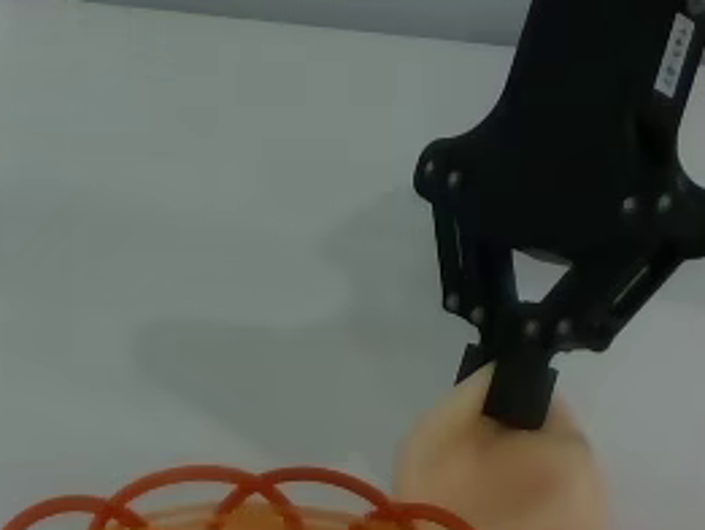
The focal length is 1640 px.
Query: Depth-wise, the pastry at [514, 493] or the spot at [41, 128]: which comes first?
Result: The pastry at [514, 493]
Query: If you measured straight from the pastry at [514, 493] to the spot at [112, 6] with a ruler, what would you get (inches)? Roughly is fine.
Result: About 21 inches
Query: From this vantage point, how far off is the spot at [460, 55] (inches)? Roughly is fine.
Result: About 35 inches
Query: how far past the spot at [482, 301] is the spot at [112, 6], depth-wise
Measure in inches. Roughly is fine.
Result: About 18 inches
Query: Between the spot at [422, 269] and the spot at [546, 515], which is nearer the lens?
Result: The spot at [546, 515]
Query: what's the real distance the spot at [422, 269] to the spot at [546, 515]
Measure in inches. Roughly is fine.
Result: About 8 inches
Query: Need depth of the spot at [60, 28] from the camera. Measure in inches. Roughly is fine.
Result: About 34 inches
